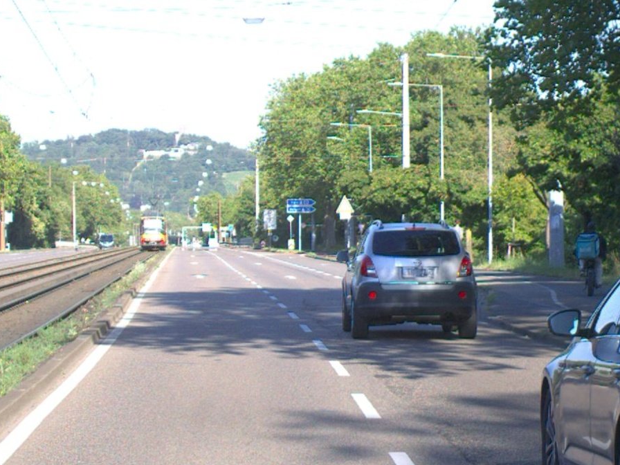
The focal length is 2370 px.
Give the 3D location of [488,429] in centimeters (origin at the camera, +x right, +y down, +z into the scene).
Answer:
(143, 157, 1908)

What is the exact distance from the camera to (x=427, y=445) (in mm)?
17614

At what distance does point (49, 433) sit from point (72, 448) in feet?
4.39

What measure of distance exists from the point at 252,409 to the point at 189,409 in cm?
57

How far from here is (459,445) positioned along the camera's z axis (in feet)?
57.7

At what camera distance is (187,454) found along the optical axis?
16.7 meters

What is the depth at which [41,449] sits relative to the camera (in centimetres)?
1696

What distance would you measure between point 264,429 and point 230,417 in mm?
1283

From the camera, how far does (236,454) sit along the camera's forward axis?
16.7 metres

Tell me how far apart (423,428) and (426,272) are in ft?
47.1

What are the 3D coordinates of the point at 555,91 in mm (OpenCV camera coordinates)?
(4350, -2481, 42071)

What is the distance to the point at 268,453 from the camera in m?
16.8

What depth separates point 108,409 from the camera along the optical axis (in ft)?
68.4

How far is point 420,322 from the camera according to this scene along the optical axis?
110 feet

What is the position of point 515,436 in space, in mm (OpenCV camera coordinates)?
(1600, 1575, 18433)

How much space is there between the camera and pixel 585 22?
41.0m

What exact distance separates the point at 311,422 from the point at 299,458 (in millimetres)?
3238
